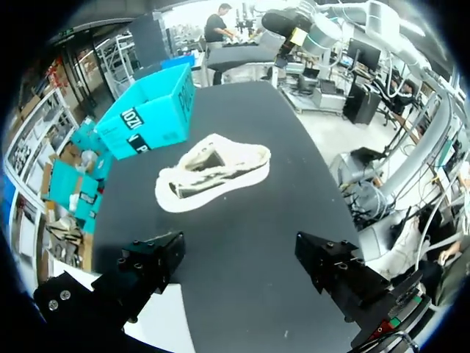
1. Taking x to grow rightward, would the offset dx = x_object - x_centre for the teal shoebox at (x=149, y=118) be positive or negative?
negative
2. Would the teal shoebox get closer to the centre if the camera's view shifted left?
yes
